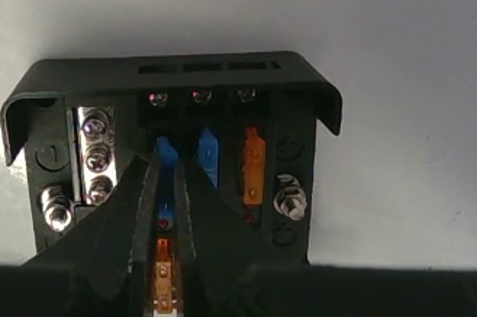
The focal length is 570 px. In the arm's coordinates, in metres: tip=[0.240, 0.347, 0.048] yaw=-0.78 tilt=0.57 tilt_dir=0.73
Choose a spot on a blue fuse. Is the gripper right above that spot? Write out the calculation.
Blue fuse: at (209, 151)
Going straight down, the gripper lands at: (155, 169)
Error right in the picture ≈ 0.015 m
Error up in the picture ≈ 0.002 m
Picture right, in the arm's axes = (cos(yaw), sin(yaw)) = (cos(-0.78), sin(-0.78)) = (0.711, -0.703)
Picture up, in the arm's axes = (-sin(yaw), cos(yaw)) = (0.703, 0.711)
Move = error right * picture right + error up * picture up = 0.015 * (0.711, -0.703) + 0.002 * (0.703, 0.711) = (0.012, -0.009) m
Target = tip + move = (0.240, 0.347) + (0.012, -0.009) = (0.252, 0.338) m
Length of the move = sqrt(0.012^2 + (-0.009)^2) = 0.015 m
Lined up (within 0.02 m)? 0.015 < 0.02, so yes
